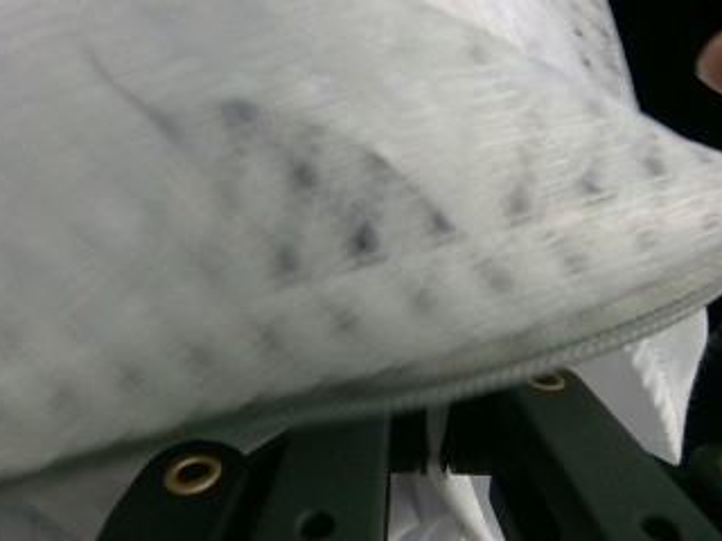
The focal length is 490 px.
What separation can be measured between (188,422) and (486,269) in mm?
51

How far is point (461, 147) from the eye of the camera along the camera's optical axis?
72mm

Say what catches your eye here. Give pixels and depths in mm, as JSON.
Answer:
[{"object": "bag", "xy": [292, 226], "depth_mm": 72}]

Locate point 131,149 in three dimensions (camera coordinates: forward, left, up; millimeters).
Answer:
(77, 36, 19)

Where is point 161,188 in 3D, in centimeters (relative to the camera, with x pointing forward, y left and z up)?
(7.6, 3.1, 1.3)

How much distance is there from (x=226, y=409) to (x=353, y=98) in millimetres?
51

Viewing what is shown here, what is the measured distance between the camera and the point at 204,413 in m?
0.075

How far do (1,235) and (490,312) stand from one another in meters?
0.077

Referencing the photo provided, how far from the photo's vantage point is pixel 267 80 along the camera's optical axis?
0.252 ft

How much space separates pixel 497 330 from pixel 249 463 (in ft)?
0.124

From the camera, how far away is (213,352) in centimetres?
7.3

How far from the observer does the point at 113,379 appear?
7.6 cm

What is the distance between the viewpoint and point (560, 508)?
0.186 feet

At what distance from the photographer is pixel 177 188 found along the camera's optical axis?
0.248 ft

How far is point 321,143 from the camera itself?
0.073 metres
